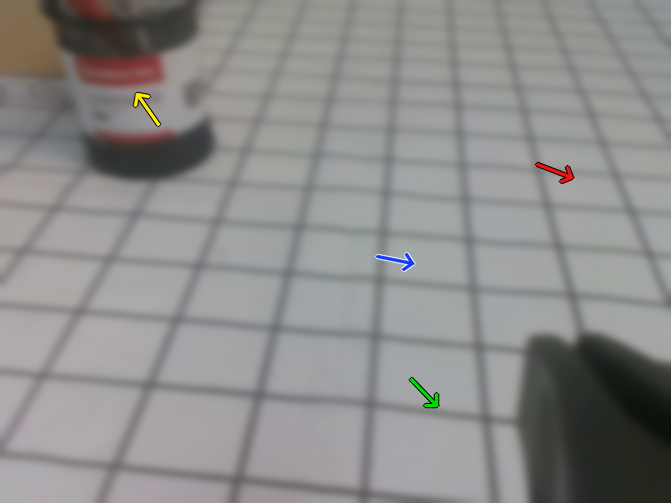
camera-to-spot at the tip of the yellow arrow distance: 35.8 cm
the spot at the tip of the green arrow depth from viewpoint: 26.7 cm
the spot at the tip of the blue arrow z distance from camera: 33.6 cm
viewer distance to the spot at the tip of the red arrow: 39.9 cm
